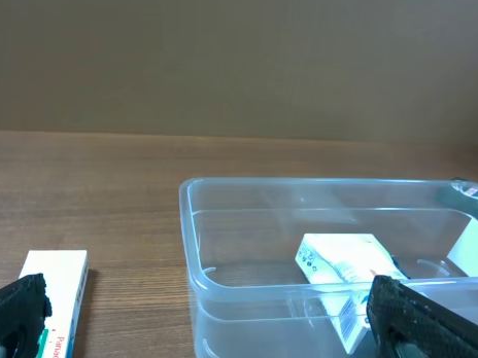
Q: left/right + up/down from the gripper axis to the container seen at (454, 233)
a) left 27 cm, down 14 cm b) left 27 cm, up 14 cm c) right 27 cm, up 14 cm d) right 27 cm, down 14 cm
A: d) right 27 cm, down 14 cm
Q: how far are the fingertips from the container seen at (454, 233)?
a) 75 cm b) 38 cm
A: b) 38 cm
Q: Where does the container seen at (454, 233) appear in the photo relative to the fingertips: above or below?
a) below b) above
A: b) above
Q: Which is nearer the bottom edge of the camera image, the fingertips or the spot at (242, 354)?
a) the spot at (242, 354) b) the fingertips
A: a) the spot at (242, 354)
